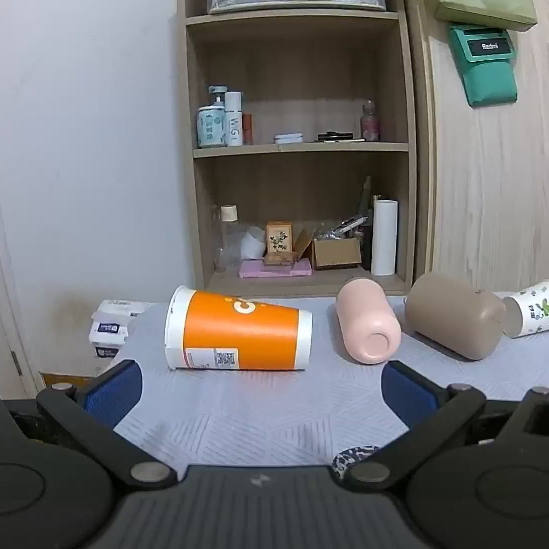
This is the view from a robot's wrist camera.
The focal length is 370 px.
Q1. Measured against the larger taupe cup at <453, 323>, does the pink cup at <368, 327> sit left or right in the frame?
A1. Left

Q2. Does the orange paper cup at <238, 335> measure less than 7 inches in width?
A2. Yes

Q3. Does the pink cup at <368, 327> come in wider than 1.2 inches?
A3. Yes

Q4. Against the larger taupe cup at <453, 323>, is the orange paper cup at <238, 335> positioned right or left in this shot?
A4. Left

